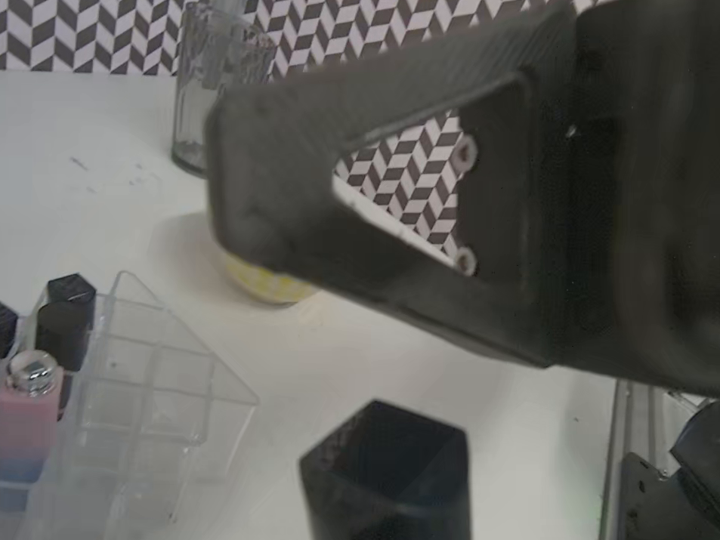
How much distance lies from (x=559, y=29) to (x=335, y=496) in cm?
9.0

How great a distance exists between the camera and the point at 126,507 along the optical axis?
262 millimetres

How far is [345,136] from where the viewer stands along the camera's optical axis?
0.069 m

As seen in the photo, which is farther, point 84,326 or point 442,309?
point 84,326

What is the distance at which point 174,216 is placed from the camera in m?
0.495

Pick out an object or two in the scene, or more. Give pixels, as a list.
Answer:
- organizer (172, 402)
- black faceted lipstick (378, 492)

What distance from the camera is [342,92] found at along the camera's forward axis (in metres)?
0.069

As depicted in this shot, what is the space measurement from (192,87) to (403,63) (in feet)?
1.611

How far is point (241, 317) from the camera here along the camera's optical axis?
0.420 metres

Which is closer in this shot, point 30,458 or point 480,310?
point 480,310

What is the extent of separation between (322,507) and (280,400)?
31.5 centimetres

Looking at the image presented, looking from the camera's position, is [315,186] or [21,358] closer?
[315,186]

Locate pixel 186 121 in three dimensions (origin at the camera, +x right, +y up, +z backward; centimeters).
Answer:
(-17.1, 13.7, -53.4)

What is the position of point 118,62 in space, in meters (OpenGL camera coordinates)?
(-0.306, 0.245, -0.689)

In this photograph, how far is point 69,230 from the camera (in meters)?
0.421

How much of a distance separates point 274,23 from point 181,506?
664mm

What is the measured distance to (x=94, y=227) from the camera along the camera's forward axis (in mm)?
436

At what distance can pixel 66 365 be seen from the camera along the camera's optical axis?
0.788 feet
